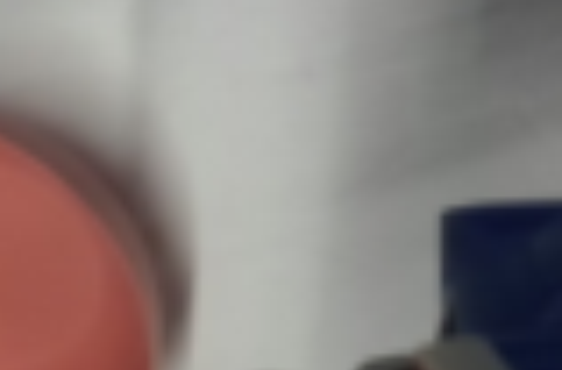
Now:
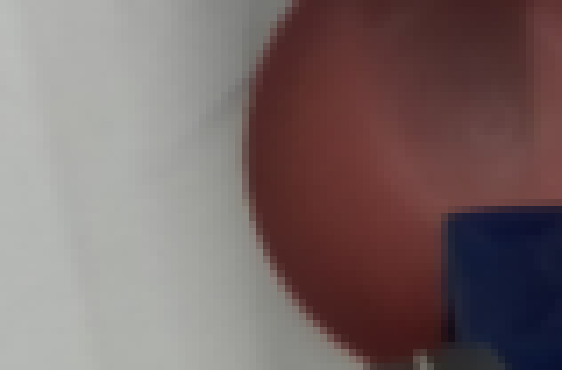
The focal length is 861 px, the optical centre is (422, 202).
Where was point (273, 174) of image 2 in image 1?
out of view
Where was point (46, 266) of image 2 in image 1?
out of view
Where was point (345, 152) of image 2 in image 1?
out of view
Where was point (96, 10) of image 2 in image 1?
out of view
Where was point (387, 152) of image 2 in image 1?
out of view
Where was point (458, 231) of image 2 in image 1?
on the gripper
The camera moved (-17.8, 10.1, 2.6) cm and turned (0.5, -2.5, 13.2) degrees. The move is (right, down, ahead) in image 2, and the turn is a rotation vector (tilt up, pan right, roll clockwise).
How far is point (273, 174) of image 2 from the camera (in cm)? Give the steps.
Match in image 1: out of view, so can't triangulate
Depth by eye: about 29.6 cm
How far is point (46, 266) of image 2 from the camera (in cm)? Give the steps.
Match in image 1: out of view, so can't triangulate
Depth by eye: about 35.6 cm
